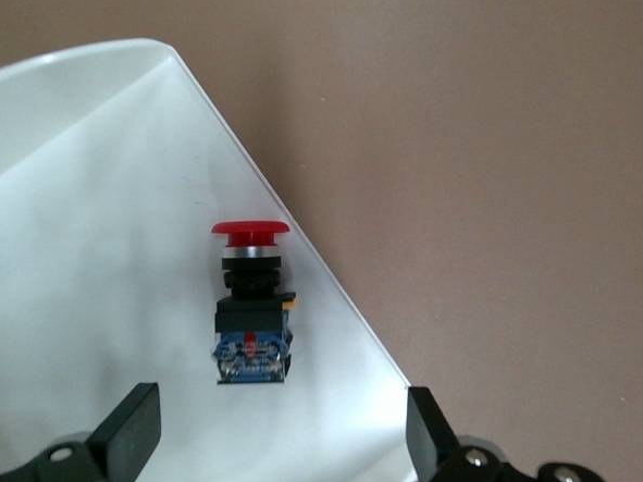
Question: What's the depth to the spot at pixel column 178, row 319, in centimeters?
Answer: The spot at pixel column 178, row 319 lies at roughly 23.2 cm from the camera.

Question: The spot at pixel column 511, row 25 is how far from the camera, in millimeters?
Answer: The depth of the spot at pixel column 511, row 25 is 376 mm.

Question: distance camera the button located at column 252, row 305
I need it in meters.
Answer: The button located at column 252, row 305 sits 0.205 m from the camera.

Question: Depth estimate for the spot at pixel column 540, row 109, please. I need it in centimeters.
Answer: Measured from the camera, the spot at pixel column 540, row 109 is 37.0 cm away.

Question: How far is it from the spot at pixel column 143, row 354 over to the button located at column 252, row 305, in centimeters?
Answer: Between the spot at pixel column 143, row 354 and the button located at column 252, row 305, the distance is 7.7 cm.

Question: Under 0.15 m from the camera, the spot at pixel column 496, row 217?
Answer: No.

